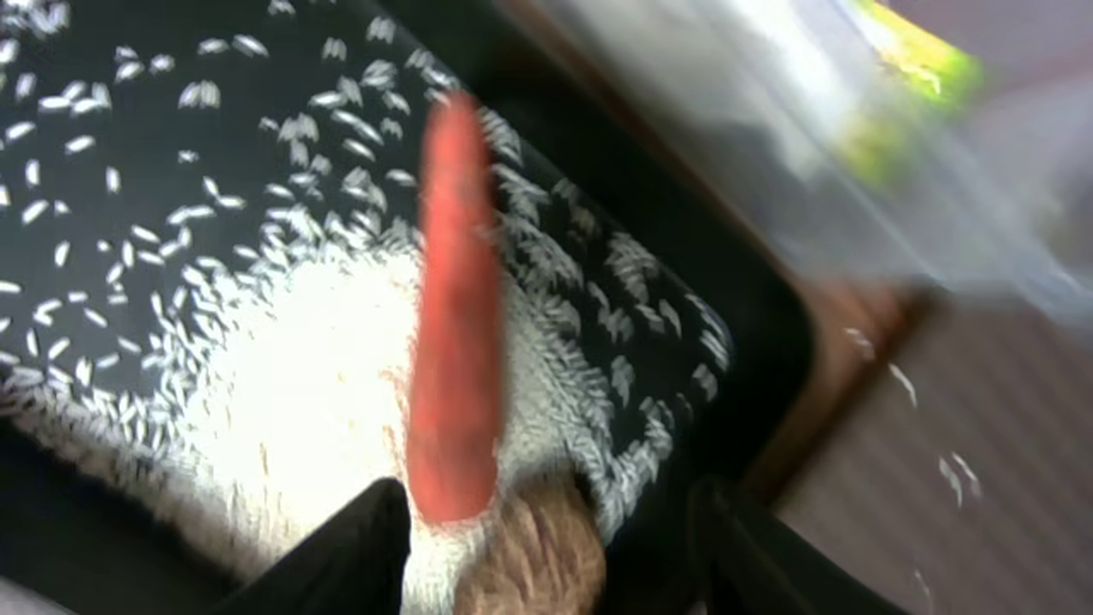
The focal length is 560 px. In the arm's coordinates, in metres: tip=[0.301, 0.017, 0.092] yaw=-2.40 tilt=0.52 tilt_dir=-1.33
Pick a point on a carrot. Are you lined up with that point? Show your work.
Carrot: at (453, 426)
Where the gripper would land: (481, 421)
Offset right in the image ≈ -0.009 m
Offset up in the image ≈ -0.001 m
Image right, in the arm's axes = (cos(yaw), sin(yaw)) = (cos(-2.40), sin(-2.40)) = (-0.737, -0.675)
Image up, in the arm's axes = (-sin(yaw), cos(yaw)) = (0.675, -0.737)
Move = offset right * image right + offset up * image up = -0.009 * (-0.737, -0.675) + (-0.001) * (0.675, -0.737) = (0.006, 0.007) m
New position = tip + move = (0.301, 0.017) + (0.006, 0.007) = (0.307, 0.024) m
Distance to move = sqrt(0.006^2 + 0.007^2) = 0.009 m
Lined up (within 0.02 m)? 0.009 < 0.02, so yes
